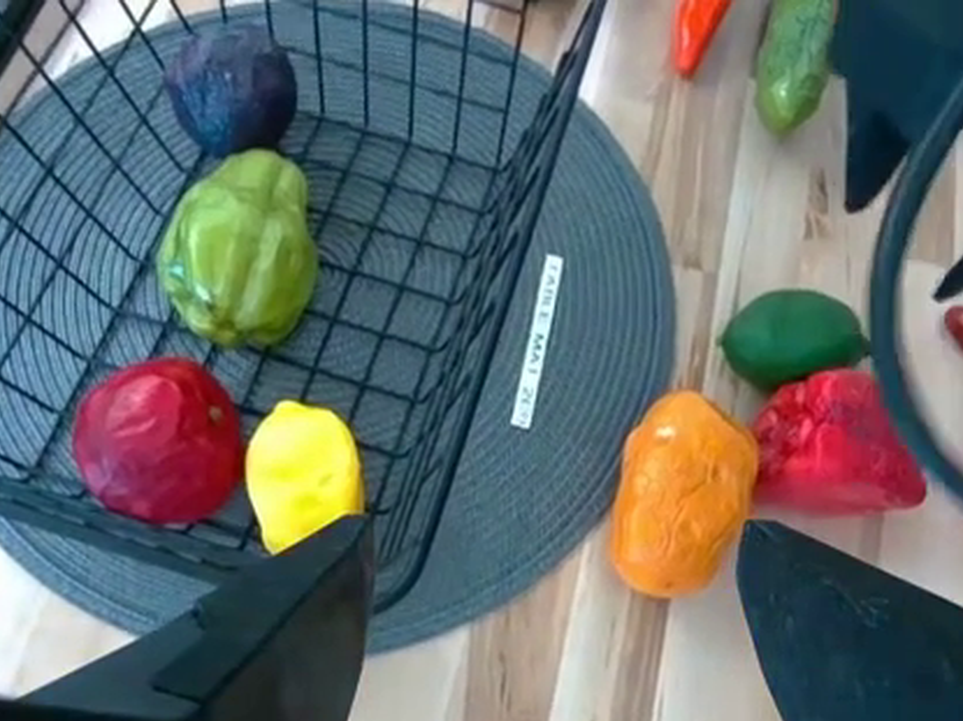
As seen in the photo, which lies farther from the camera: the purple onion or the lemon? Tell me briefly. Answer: I think the purple onion.
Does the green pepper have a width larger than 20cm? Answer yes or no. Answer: No
